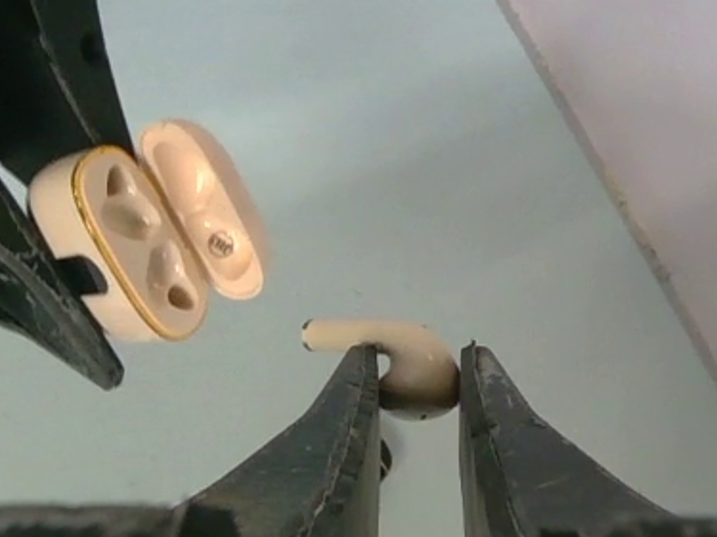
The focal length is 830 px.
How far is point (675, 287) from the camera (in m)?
0.773
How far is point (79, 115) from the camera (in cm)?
21.2
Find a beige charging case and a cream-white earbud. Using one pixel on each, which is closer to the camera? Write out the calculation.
Beige charging case: pixel (152, 213), depth ≈ 21.1 cm
Cream-white earbud: pixel (421, 377), depth ≈ 14.1 cm
Depths: 14.1 < 21.1
Answer: cream-white earbud
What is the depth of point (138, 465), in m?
0.495
